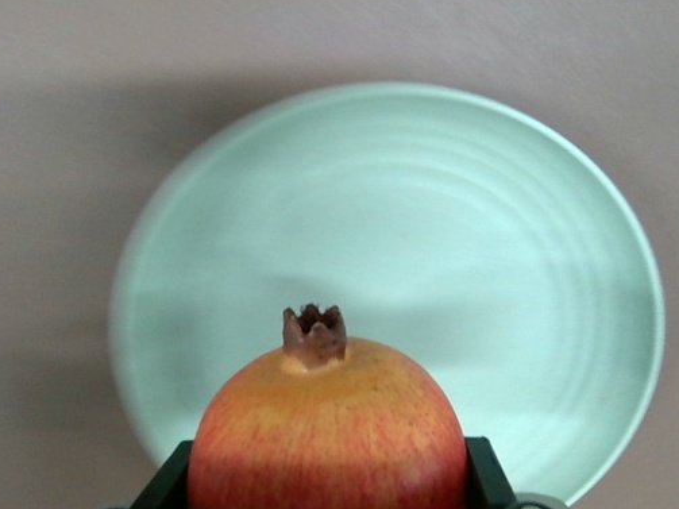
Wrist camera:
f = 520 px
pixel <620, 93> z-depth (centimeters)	20
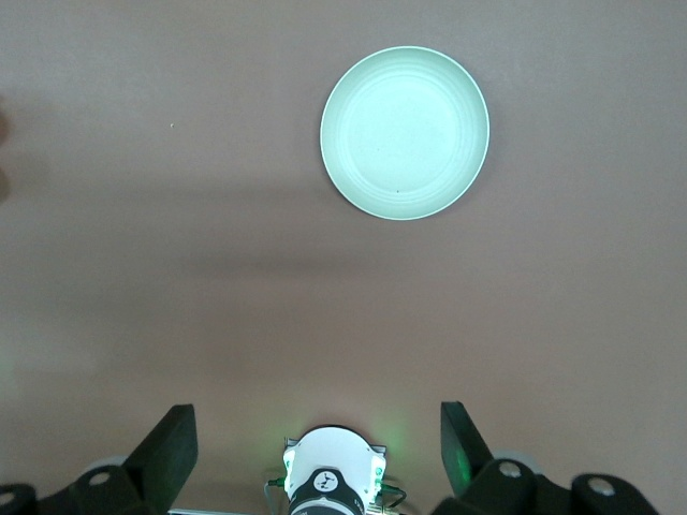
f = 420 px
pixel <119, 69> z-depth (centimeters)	58
